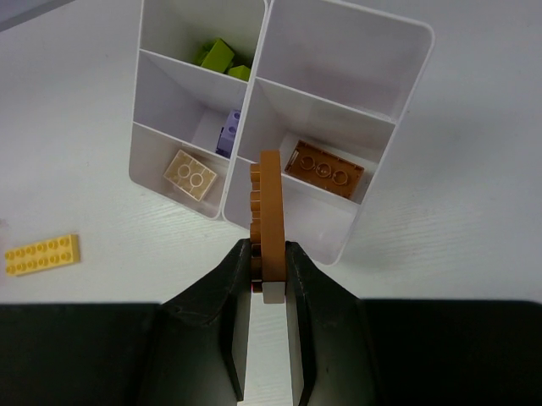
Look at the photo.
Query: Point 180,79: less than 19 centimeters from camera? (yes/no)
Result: No
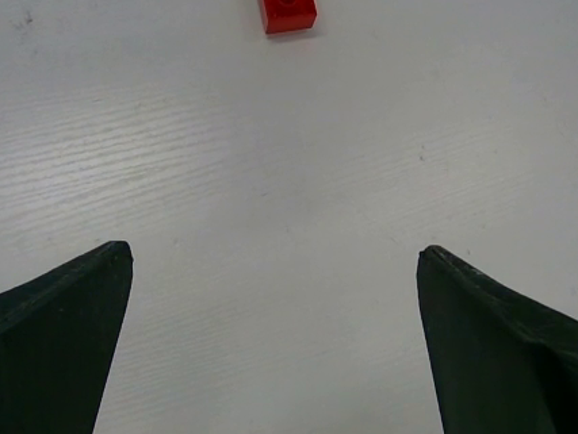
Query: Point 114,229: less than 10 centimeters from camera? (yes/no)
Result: No
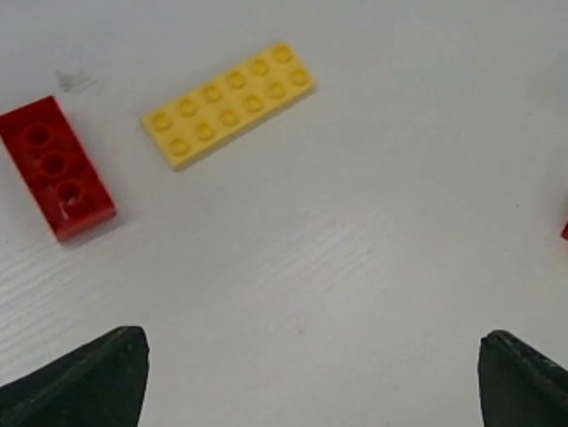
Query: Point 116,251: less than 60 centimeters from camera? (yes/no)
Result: Yes
